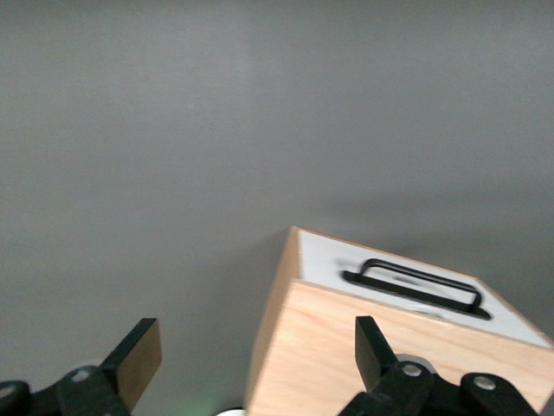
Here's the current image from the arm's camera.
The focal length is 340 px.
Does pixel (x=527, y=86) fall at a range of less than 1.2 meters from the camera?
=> Yes
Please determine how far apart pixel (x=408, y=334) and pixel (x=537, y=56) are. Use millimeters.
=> 457
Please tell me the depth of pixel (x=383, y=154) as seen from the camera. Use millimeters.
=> 545
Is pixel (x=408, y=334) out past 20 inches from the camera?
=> No
